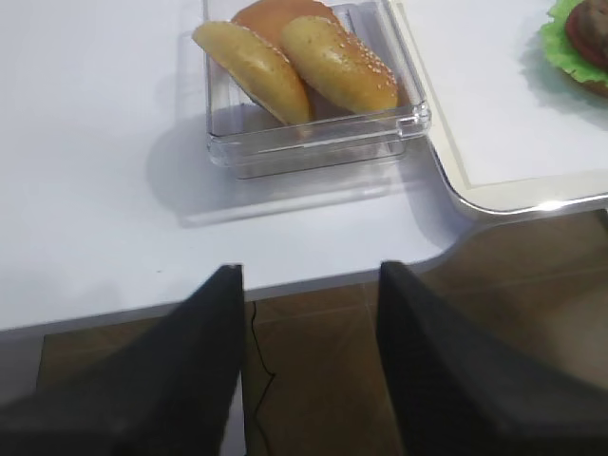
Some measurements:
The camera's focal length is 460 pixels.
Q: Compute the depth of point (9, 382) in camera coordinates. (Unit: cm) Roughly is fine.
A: 101cm
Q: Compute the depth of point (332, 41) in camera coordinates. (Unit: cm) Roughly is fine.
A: 28cm
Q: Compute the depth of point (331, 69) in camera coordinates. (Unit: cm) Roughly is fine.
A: 28cm
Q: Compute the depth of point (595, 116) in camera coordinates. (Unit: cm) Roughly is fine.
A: 35cm
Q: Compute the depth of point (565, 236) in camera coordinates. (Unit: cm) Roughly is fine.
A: 120cm
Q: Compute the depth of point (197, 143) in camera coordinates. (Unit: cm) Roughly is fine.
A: 37cm
